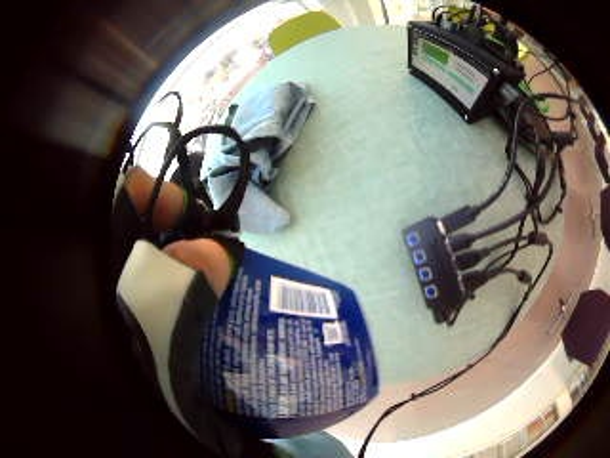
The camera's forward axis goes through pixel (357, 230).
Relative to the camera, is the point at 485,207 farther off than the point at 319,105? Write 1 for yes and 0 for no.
0
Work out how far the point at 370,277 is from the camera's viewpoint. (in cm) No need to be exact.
I'd estimate 17 cm.
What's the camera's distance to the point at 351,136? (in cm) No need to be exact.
It's about 17 cm away.
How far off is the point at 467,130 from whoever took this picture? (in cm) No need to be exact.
13 cm or so.
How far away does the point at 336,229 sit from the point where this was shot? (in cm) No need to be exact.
It's about 18 cm away.
